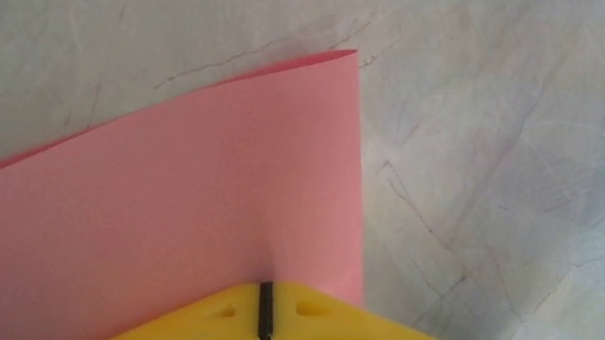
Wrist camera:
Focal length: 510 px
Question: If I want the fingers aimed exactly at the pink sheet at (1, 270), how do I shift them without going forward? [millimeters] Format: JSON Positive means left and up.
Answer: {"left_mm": 33, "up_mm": 28}

